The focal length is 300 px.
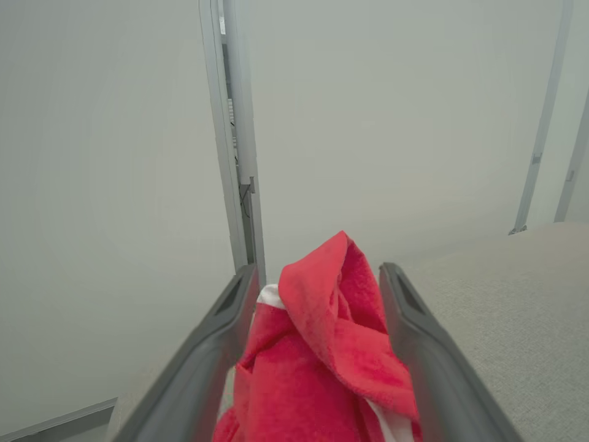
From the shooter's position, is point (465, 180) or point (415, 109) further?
point (465, 180)

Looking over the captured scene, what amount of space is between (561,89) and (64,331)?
4.628 feet

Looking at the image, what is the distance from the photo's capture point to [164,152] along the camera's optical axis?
0.55m

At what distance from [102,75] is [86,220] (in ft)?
0.77

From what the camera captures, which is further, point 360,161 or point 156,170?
point 360,161

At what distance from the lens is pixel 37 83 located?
460 mm

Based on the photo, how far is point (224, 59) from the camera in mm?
552

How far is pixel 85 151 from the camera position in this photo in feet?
1.66

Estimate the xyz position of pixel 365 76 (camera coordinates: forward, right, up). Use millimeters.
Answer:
(648, 152, 305)

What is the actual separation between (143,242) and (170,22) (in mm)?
370

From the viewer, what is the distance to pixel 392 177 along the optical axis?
0.76m

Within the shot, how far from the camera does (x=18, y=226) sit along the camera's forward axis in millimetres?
493

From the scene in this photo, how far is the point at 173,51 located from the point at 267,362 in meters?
0.54

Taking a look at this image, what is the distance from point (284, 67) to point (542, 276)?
1.809 ft

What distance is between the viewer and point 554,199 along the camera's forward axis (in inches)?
37.20

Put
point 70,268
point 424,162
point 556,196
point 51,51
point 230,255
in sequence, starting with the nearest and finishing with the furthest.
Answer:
point 51,51 < point 70,268 < point 230,255 < point 424,162 < point 556,196

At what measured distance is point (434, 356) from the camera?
0.07 metres

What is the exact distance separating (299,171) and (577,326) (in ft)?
1.73

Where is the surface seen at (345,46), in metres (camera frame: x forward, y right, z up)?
(0.614, 0.103, 0.345)

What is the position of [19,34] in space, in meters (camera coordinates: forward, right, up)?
(0.437, -0.378, 0.256)

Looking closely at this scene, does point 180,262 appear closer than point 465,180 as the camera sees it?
Yes

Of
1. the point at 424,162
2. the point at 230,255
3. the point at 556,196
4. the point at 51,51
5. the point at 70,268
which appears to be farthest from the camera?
the point at 556,196

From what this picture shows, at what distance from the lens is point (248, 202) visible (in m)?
0.64
